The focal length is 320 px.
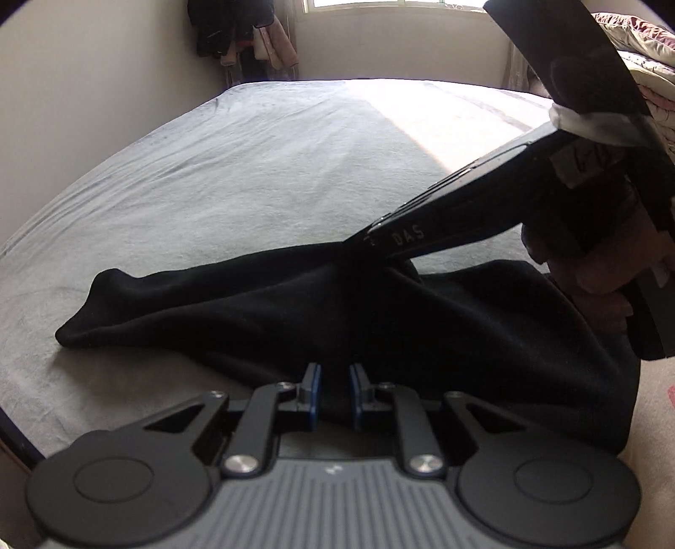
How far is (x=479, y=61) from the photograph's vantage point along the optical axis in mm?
1560

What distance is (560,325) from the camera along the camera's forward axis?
0.482 ft

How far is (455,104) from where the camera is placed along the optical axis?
641 mm

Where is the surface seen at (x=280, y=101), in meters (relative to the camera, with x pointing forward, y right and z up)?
(0.792, -0.154, 0.574)

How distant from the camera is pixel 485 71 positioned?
159.4 cm

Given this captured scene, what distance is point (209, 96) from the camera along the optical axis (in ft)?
5.87

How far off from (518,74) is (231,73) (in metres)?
2.00

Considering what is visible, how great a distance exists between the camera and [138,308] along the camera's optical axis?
0.683 feet

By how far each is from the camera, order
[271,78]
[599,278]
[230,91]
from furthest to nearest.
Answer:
[271,78], [230,91], [599,278]

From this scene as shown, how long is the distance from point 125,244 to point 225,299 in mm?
212

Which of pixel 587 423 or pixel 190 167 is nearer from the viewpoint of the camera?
pixel 587 423

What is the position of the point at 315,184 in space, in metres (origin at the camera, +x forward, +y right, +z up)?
(0.329, -0.019, 0.122)

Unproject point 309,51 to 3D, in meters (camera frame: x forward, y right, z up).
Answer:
(1.781, -0.175, 1.790)

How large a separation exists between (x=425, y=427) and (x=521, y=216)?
74 mm

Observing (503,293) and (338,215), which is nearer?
(503,293)

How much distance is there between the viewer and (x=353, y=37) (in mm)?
1664

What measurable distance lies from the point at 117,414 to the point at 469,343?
0.686 ft

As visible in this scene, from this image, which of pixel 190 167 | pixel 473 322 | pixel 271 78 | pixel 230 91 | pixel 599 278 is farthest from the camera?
pixel 271 78

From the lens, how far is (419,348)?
5.91 inches

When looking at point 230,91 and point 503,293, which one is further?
point 230,91

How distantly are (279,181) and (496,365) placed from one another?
30.5 centimetres

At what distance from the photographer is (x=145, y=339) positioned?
0.596 feet

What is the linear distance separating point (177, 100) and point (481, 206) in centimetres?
213.6
